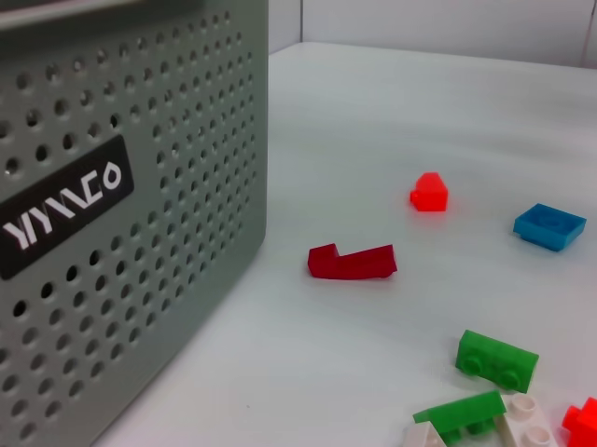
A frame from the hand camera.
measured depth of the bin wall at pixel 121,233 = 20 centimetres
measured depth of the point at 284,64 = 75 centimetres
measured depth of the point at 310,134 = 52 centimetres
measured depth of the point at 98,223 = 19 centimetres
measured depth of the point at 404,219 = 38 centimetres
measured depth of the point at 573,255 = 34 centimetres
